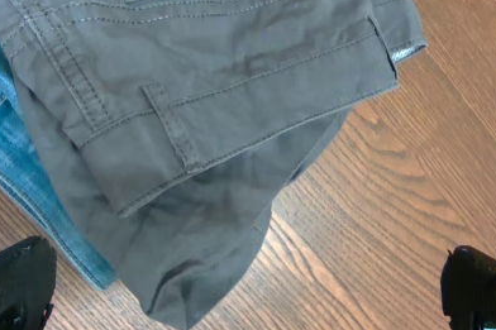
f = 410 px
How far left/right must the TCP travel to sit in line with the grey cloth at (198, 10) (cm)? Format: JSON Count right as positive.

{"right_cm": -2.9}

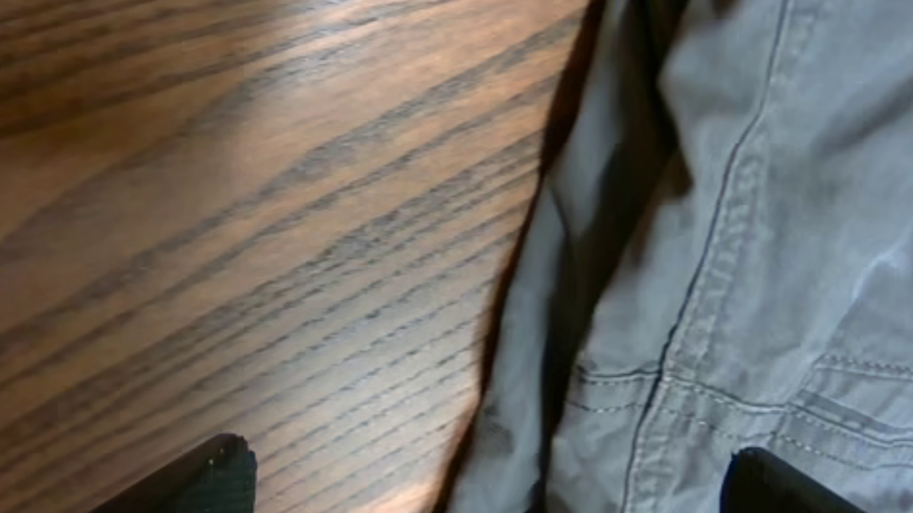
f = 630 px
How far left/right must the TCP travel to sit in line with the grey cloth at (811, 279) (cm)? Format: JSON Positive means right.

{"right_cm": 7.8}

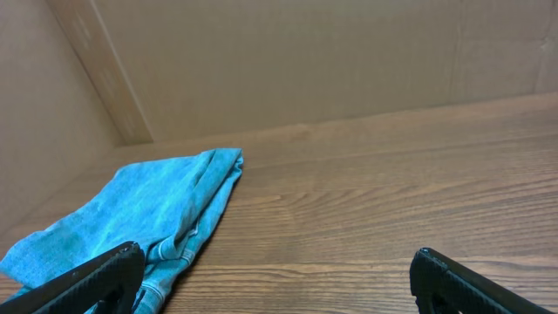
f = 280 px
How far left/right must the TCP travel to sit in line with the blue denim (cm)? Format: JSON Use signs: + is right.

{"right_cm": -16.2}

